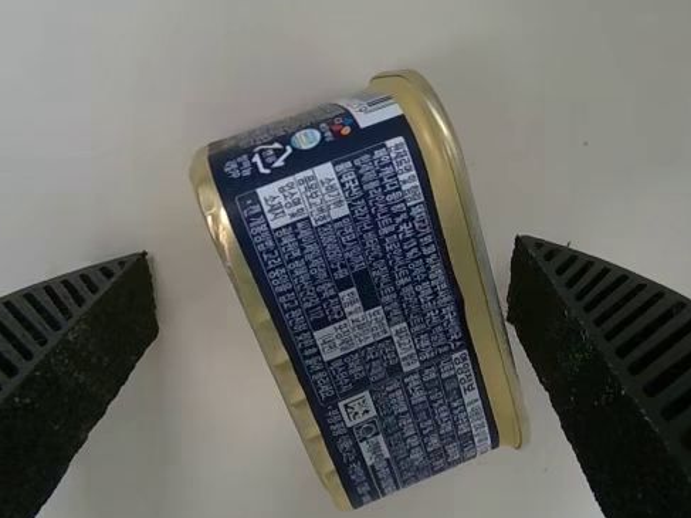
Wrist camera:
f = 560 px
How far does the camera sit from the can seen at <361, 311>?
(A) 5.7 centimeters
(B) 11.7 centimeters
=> (B)
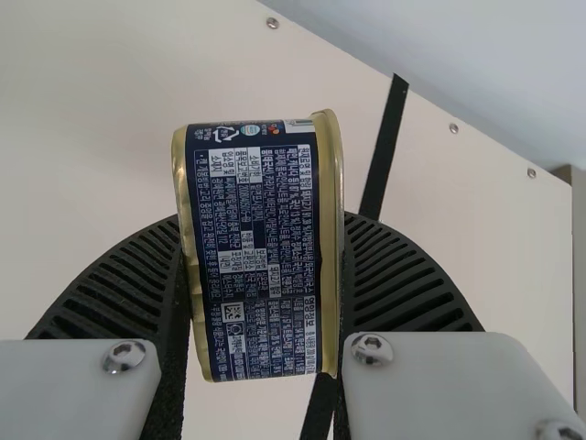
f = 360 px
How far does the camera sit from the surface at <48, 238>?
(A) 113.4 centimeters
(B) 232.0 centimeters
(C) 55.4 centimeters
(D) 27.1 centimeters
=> (D)
